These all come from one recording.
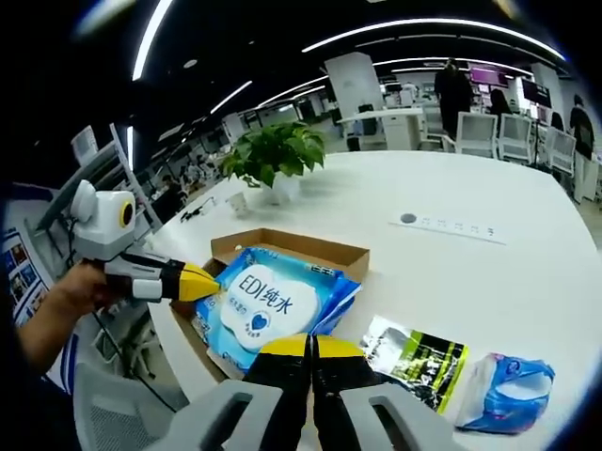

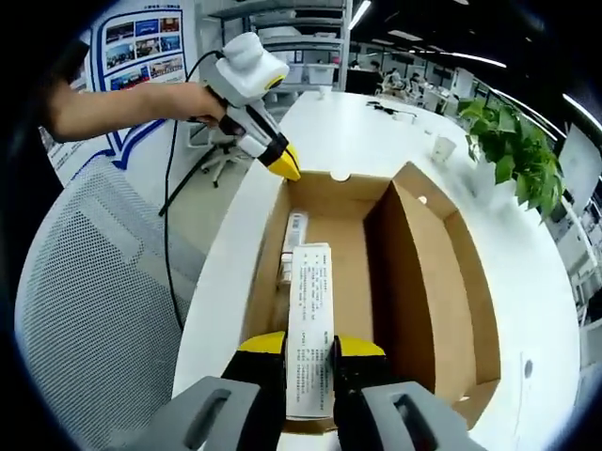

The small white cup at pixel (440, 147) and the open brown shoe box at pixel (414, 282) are 0.517 meters apart.
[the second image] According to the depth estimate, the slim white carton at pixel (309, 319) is 0.113 meters from the camera.
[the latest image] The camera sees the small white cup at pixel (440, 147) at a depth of 0.458 meters.
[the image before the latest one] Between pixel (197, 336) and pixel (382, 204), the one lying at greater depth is pixel (382, 204).
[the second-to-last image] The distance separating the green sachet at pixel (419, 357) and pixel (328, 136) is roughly 5.115 meters.
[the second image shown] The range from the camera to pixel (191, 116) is 0.173 meters.
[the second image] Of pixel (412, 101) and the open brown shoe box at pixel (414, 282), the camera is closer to the open brown shoe box at pixel (414, 282).
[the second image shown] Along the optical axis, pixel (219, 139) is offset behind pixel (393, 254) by 1.077 meters.
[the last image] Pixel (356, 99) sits 0.985 meters from the camera.
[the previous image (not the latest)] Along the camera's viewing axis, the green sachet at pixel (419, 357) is 0.205 meters out.
